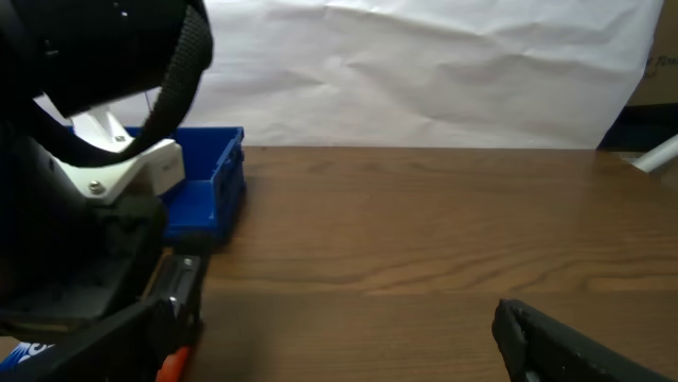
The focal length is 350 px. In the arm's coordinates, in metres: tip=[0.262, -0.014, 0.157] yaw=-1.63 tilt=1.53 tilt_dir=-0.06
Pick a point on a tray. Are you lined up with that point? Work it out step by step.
Tray: at (212, 180)
Going straight down, the gripper lands: below the image
Gap right in the image ≈ -0.126 m
Gap up in the image ≈ 0.227 m
Image right, in the arm's axes = (cos(yaw), sin(yaw)) = (cos(-1.63), sin(-1.63)) = (-0.059, -0.998)
Image up, in the arm's axes = (-sin(yaw), cos(yaw)) = (0.998, -0.059)
Move = gap right * image right + gap up * image up = -0.126 * (-0.059, -0.998) + 0.227 * (0.998, -0.059) = (0.234, 0.112) m
Target = tip + move = (0.262, -0.014) + (0.234, 0.112) = (0.496, 0.098) m
Distance to move = sqrt(0.234^2 + 0.112^2) = 0.259 m
Lined up (within 0.02 m)? 0.259 >= 0.02, so no
